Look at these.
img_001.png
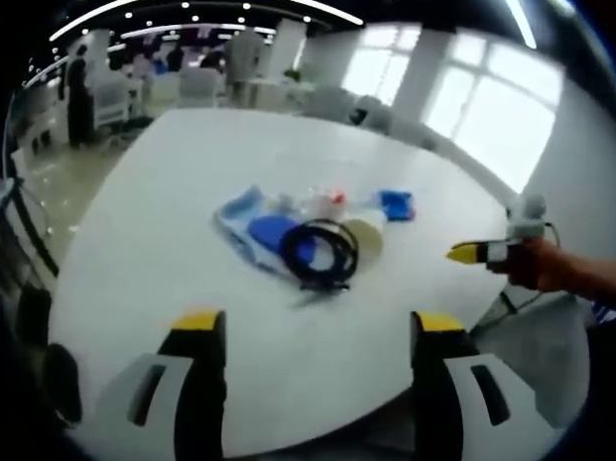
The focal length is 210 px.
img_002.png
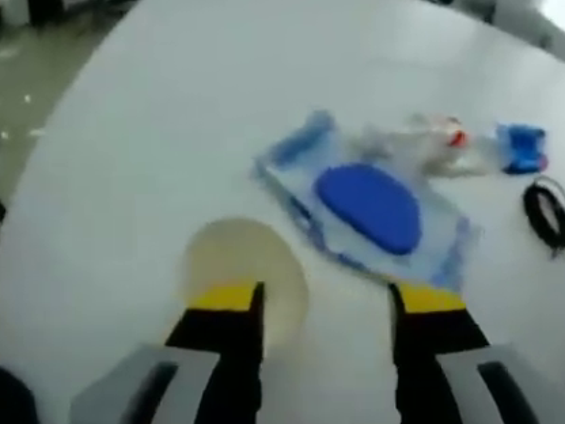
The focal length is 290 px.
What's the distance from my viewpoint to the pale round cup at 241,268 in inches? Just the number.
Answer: 5.5
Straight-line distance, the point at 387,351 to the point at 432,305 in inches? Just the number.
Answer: 5.3
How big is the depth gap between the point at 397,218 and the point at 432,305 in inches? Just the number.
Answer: 6.3
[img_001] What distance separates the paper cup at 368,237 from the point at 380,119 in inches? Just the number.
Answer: 90.8
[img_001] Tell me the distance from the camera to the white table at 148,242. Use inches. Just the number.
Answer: 9.6
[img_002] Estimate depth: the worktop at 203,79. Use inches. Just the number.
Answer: 13.6
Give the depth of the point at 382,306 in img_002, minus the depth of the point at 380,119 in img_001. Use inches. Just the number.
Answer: -74.4
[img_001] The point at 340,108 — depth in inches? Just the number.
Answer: 86.8
